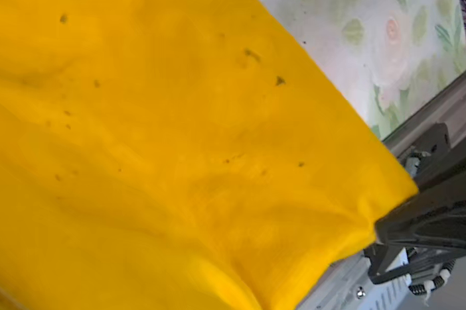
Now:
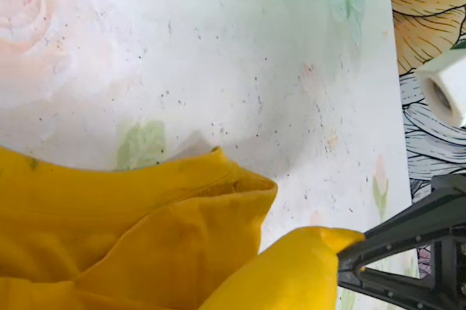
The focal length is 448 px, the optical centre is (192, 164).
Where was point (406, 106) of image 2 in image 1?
out of view
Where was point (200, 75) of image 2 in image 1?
out of view
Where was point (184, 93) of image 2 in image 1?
out of view
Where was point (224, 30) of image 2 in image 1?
out of view
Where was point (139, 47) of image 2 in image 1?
out of view
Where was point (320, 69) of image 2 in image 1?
out of view
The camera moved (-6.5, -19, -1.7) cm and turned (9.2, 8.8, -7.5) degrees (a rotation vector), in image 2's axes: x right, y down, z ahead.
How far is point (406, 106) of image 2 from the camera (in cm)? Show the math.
Match in image 1: out of view, so can't triangulate
Depth by eye ≈ 69.7 cm
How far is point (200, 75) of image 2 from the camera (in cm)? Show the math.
Match in image 1: out of view, so can't triangulate
Depth by eye ≈ 28.0 cm
